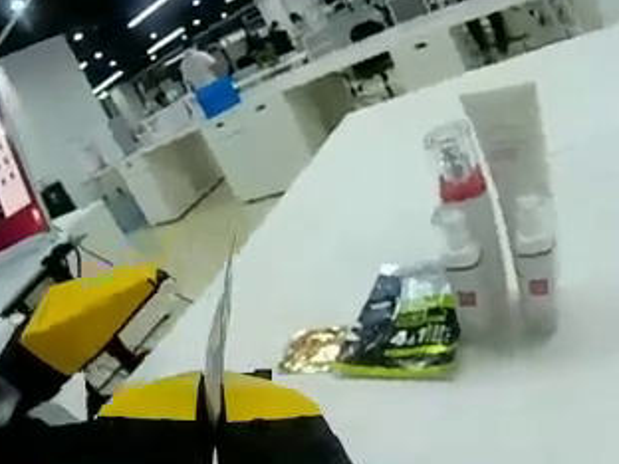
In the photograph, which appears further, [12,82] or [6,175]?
[12,82]

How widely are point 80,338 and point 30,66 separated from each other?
5.214m

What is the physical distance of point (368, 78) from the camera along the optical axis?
364.3cm

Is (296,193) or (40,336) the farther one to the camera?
(296,193)

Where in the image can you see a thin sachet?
(221,318)

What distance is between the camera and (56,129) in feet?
13.246

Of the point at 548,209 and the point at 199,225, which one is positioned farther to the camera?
the point at 199,225

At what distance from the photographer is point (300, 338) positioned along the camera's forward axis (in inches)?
17.23

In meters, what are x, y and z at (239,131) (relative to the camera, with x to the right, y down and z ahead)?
(-0.497, -0.722, 2.930)

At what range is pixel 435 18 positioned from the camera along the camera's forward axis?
8.527ft

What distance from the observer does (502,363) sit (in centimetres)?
29.5

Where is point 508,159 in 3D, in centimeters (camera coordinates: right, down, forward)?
(14.6, -4.7, 27.5)

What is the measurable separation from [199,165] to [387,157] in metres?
3.415

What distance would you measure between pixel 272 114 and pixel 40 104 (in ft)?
10.102

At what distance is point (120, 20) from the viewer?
467.0 centimetres

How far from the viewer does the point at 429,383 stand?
1.033 ft

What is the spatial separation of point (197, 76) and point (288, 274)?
161.79 inches

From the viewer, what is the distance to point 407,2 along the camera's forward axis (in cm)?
376.2
